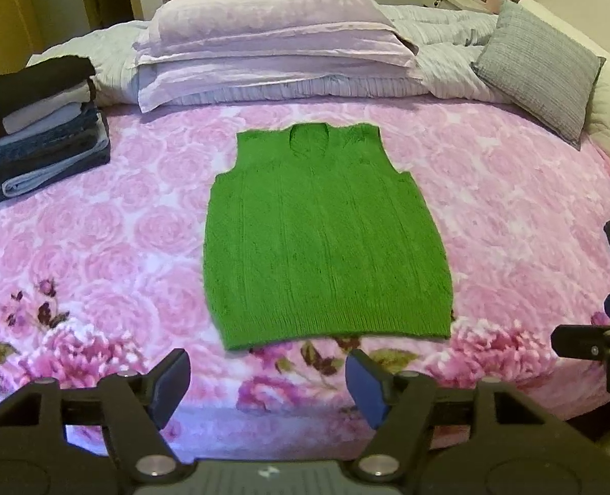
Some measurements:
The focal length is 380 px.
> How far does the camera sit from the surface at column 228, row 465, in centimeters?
5.9 cm
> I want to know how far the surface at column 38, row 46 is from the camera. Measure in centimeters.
172.1 cm
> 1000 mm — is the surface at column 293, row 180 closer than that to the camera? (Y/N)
Y
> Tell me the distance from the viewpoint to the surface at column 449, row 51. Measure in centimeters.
99.3 cm
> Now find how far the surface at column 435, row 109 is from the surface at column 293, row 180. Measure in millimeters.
515 mm
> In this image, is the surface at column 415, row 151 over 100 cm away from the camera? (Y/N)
N
